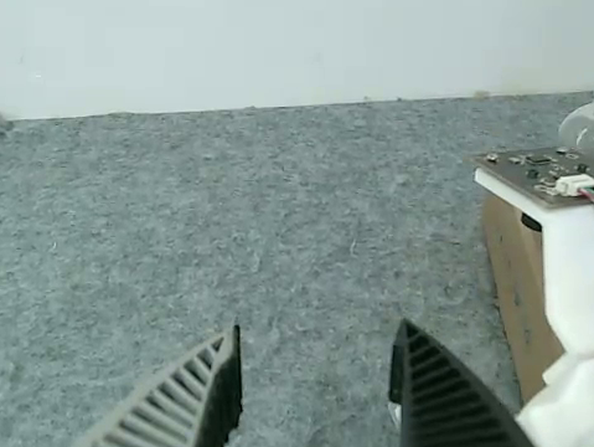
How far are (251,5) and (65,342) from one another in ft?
1.051

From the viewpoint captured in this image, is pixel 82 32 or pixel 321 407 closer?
pixel 321 407

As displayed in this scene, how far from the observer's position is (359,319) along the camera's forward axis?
32.7 centimetres

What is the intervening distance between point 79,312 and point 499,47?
1.401 feet

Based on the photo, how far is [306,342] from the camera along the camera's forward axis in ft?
1.033

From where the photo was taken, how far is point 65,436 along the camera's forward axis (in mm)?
277

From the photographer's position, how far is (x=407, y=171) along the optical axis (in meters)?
0.451

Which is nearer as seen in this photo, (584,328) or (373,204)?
(584,328)

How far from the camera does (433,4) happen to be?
497 millimetres

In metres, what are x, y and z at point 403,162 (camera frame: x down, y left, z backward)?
(-0.050, -0.088, -0.462)

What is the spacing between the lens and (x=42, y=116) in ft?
1.783

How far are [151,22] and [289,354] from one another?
0.332 metres

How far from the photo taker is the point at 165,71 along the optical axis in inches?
20.66

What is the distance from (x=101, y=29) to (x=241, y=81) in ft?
0.420

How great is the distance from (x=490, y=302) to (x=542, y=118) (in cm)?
24.3

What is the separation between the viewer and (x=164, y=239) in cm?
38.8

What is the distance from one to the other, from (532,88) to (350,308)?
0.347 metres

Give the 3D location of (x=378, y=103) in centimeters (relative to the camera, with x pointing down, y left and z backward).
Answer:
(-11.2, -7.7, -53.2)

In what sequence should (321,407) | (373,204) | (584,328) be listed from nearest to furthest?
(584,328), (321,407), (373,204)

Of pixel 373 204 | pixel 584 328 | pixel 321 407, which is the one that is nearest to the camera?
pixel 584 328

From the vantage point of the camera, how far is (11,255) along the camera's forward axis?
37.8cm

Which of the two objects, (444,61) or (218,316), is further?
(444,61)

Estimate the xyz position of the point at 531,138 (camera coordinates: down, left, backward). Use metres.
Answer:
(-0.072, -0.200, -0.482)
